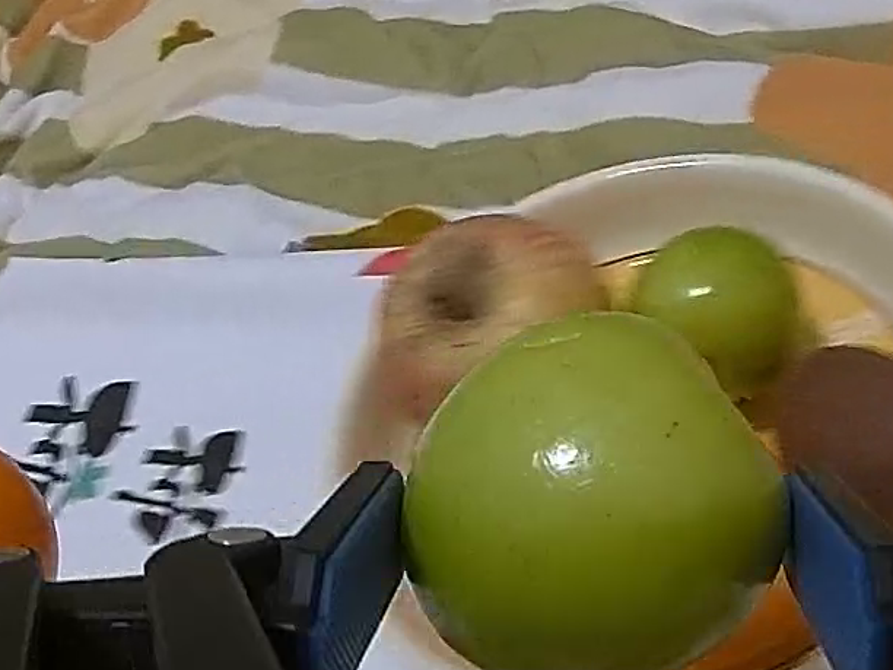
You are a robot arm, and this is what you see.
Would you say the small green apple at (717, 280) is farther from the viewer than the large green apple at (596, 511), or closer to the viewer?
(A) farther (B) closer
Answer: A
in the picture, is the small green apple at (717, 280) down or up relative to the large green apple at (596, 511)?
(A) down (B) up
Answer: B
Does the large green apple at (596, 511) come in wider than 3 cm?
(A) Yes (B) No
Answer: A
